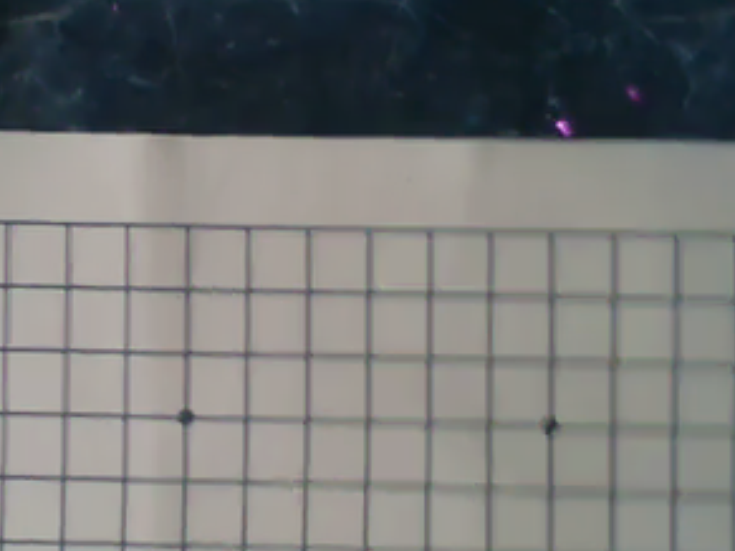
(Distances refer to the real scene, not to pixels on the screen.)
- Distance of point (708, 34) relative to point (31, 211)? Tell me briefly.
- They're about 26.2 cm apart.
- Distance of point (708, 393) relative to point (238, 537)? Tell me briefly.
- They're about 18.3 cm apart.
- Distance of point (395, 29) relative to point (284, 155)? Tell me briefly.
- They're about 6.3 cm apart.
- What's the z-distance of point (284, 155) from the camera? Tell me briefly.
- Its depth is about 42.8 cm.
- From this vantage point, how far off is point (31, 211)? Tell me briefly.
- It's about 41.3 cm away.
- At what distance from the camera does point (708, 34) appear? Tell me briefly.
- Looks like 45.5 cm.
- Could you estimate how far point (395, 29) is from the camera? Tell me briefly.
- Depth: 43.7 cm.
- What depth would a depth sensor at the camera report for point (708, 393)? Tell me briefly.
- 44.9 cm, roughly.
